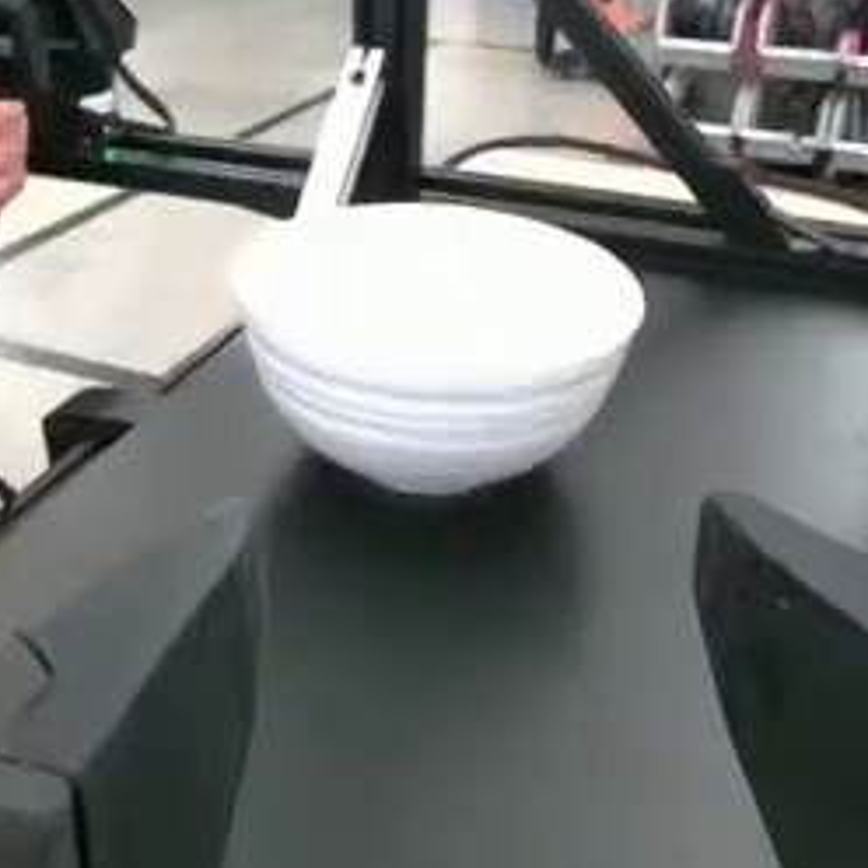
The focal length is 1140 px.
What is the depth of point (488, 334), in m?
0.437
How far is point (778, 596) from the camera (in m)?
0.088
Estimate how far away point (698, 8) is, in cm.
199.1
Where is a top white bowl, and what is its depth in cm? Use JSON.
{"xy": [414, 295], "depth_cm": 45.0}
